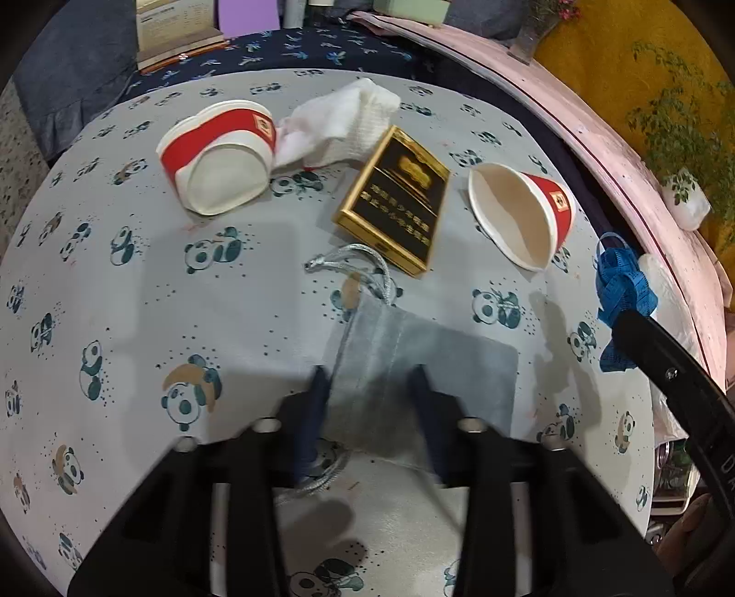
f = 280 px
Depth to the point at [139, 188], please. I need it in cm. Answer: approx. 15.1 centimeters
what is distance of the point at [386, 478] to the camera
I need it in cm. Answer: approx. 10.9 centimeters
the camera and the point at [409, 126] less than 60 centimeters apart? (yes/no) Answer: yes
